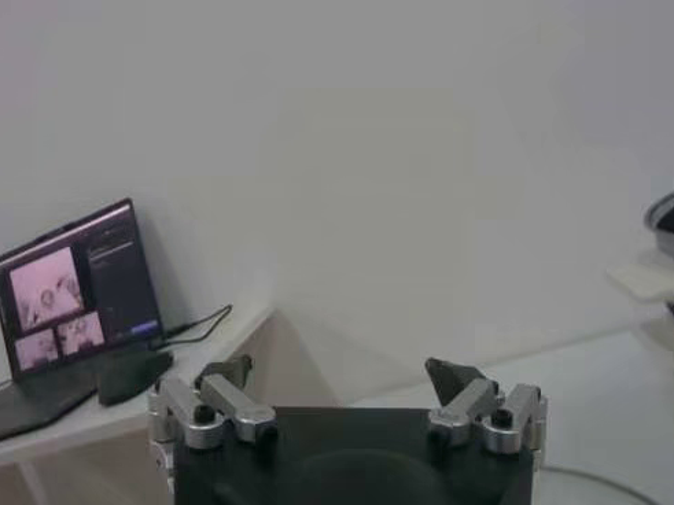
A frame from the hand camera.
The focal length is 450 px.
Q: what is the distance from camera to the spot at pixel [99, 246] minus the distance to the spot at pixel [579, 295]
A: roughly 0.125 meters
Q: what is the distance from camera to the spot at pixel [439, 166] minus the distance to the spot at pixel [662, 358]
A: roughly 0.323 meters
Q: Judging from the image, how far is the spot at pixel [541, 213] from the spot at pixel [99, 246]?
A: roughly 0.734 meters
Q: Estimate the real-world distance between the spot at pixel [287, 91] and the spot at pixel [456, 87].
A: roughly 0.254 meters
Q: Need depth of the spot at pixel [287, 91] from the camera.
A: roughly 0.703 meters
Q: Checking: how far is the spot at pixel [541, 213] from my camera right now?
A: roughly 0.659 meters
Q: how far away is the spot at pixel [456, 87] from the camera in this shot
A: roughly 0.651 meters
